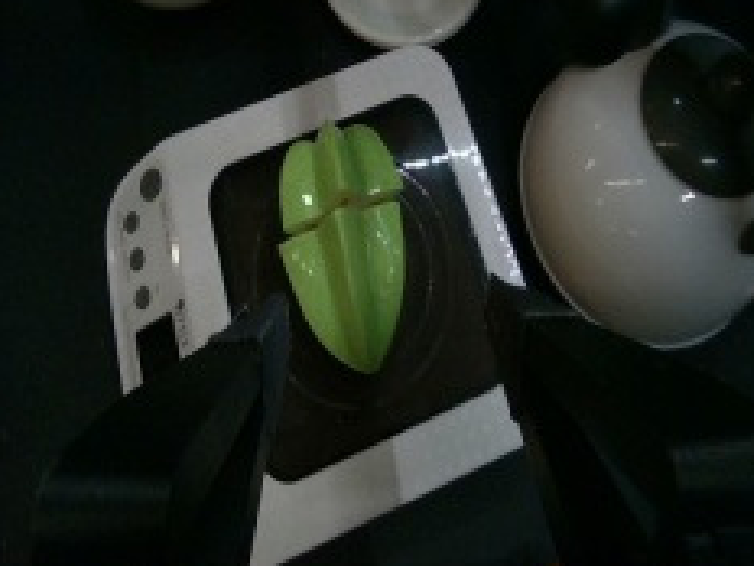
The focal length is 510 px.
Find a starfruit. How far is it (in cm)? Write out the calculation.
Pixel: (352, 239)
Endpoints: (281, 248), (404, 248)
Span in the image = 404 - 281 = 123 px
True span ≈ 5.0 cm
Distance = focal length · true span / span in the image = 510 · 5.0 / 123 = 20.7 cm
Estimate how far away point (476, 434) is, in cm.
21.7
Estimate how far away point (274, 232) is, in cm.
24.1
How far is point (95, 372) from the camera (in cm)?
24.4
